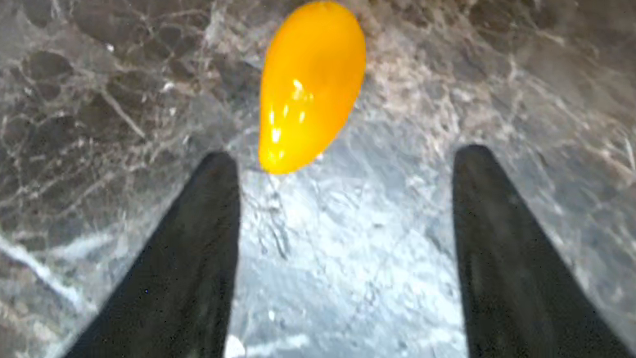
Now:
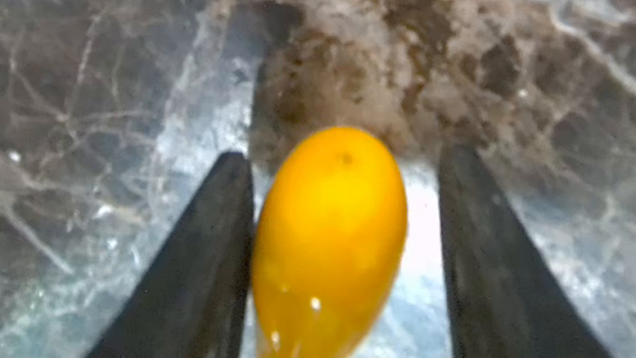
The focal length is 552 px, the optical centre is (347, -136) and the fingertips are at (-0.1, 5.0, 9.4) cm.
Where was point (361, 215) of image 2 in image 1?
[332, 38]
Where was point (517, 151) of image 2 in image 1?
[447, 28]
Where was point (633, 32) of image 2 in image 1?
out of view
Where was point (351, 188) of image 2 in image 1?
[326, 22]
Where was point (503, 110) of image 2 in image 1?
out of view
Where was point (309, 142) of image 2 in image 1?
[302, 8]
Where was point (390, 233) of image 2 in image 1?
[351, 53]
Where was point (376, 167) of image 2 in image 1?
[346, 18]
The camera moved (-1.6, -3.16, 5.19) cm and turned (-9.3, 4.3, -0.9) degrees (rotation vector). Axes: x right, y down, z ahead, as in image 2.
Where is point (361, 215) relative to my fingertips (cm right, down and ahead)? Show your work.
In image 1: (332, 38)
Lens distortion: small
Without the rotation = (332, 38) rotated by (9.3, -4.3, 0.9) degrees = (290, -56)
Disparity in y = -56 - 215 = -271 px
Pixels from centre = -56 - (-136) = 80 px
Depth = (focal length * move down - pixels from centre * move ahead) / disparity = (552 * (-3.16) - 80 * 5.19) / (-271) = (-1744.32 - 415.2) / (-271) = -2159.52 / (-271) = 8.0 cm
Right of the camera ≈ 0.2 cm
Down from the camera ≈ 4.7 cm
Offset = (right, down, depth) - fingertips = (0.2, 4.7, 8.0) - (-0.1, 5.0, 9.4) = (0.3, -0.3, -1.4) cm
Between the fingers? yes
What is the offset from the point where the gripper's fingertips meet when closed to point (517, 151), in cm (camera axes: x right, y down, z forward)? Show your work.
In image 1: (447, 28)
Lens distortion: small
Without the rotation = (447, 28) rotated by (9.3, -4.3, 0.9) degrees = (400, -66)
Disparity in y = -66 - 151 = -217 px
Pixels from centre = -66 - (-136) = 70 px
Depth = (focal length * move down - pixels from centre * move ahead) / disparity = (552 * (-3.16) - 70 * 5.19) / (-217) = (-1744.32 - 363.3) / (-217) = -2107.62 / (-217) = 9.7 cm
Right of the camera ≈ 3.0 cm
Down from the camera ≈ 4.7 cm
Offset = (right, down, depth) - fingertips = (3.0, 4.7, 9.7) - (-0.1, 5.0, 9.4) = (3.1, -0.3, 0.3) cm
Between the fingers? maybe
